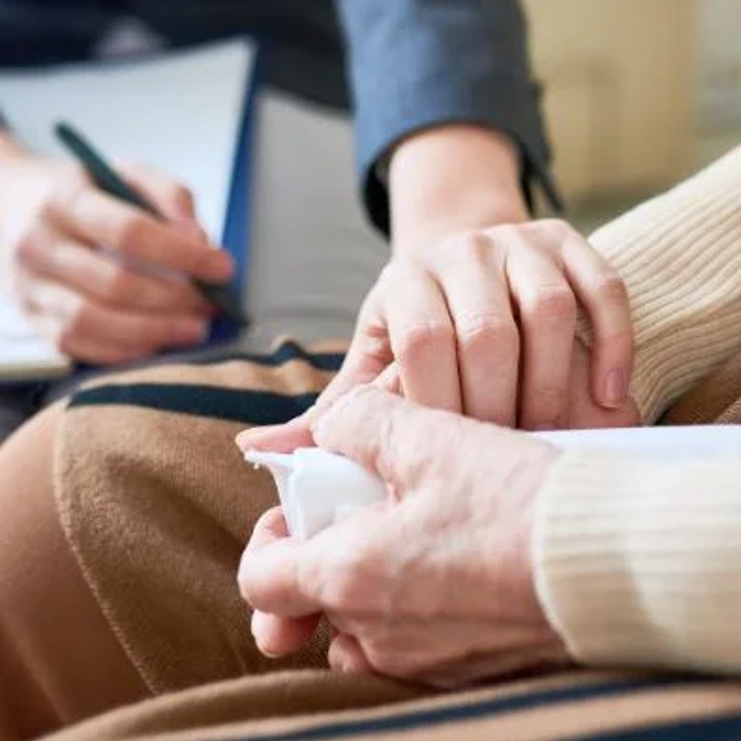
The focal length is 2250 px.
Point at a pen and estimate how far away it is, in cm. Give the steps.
Pixel: (136, 199)
Endpoints: (57, 124), (246, 323)
Apparent size = √((246 - 57)² + (323 - 124)²) = 274 px
Physical size ≈ 12.2 cm
Distance = focal length × physical size / apparent size = 2250 × 12.2 / 274 = 100.2 cm
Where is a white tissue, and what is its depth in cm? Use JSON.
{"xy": [357, 486], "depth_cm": 68.6}
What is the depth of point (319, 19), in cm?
124.3
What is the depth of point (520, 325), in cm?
74.6
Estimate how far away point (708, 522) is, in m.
0.628
